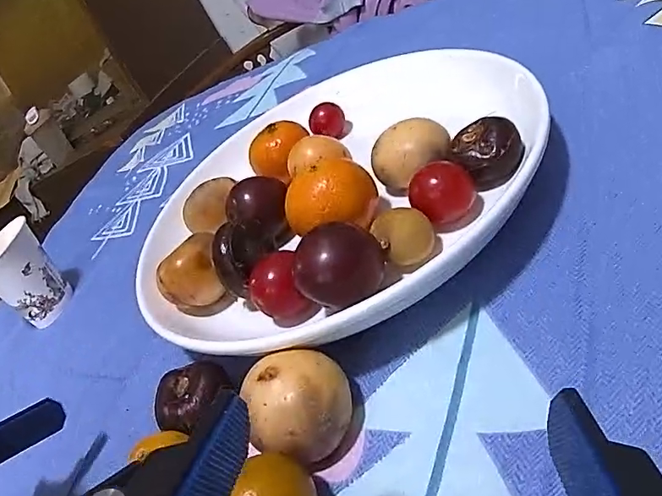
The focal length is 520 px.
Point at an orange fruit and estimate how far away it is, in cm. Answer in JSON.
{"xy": [334, 188], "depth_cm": 24.9}
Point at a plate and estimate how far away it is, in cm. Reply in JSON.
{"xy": [446, 85], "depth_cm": 33.1}
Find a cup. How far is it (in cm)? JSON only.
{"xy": [14, 264], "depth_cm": 35.0}
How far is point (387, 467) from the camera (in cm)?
18.2
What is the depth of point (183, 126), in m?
0.597
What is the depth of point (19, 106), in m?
1.424
